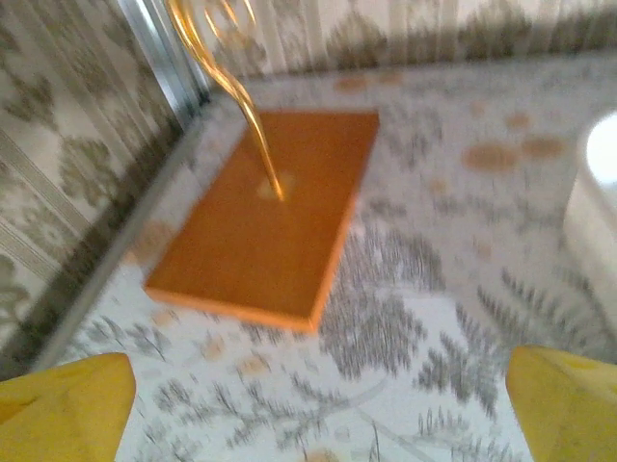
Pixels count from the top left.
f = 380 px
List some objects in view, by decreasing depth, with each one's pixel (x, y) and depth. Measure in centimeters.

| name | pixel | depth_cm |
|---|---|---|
| gold metal stand with wooden base | [263, 244] | 25.3 |
| white bowl | [590, 221] | 19.2 |

